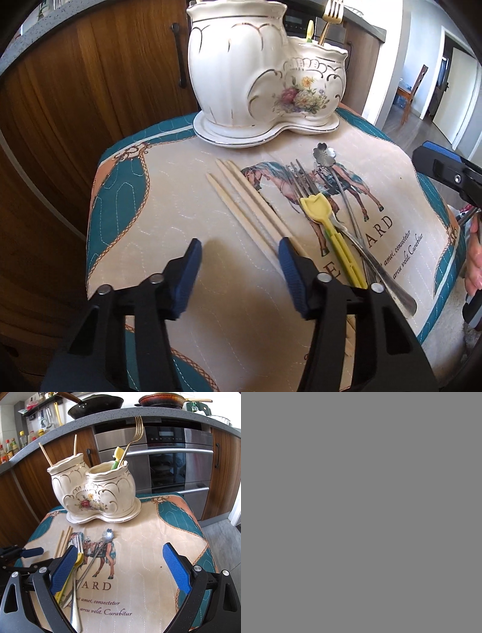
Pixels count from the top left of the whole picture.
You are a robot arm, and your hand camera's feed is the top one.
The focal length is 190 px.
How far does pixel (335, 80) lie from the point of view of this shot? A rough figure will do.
Approx. 14 centimetres
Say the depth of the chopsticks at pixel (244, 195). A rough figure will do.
Approx. 16 centimetres
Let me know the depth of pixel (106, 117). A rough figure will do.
Approx. 28 centimetres
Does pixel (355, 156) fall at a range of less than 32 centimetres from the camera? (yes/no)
Yes
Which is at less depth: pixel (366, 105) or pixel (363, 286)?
Pixel (363, 286)
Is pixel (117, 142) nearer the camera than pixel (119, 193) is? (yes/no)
No
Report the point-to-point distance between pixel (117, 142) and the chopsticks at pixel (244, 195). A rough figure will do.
Approx. 20 centimetres
